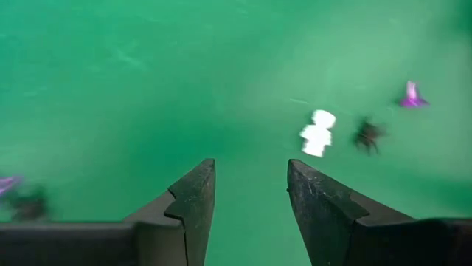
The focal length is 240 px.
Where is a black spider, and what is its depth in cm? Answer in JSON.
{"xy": [369, 133], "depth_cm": 20.4}
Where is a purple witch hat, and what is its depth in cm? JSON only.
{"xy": [414, 100], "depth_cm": 20.8}
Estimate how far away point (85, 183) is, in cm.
16.7
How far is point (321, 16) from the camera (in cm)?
18.4
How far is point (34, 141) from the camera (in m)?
0.16
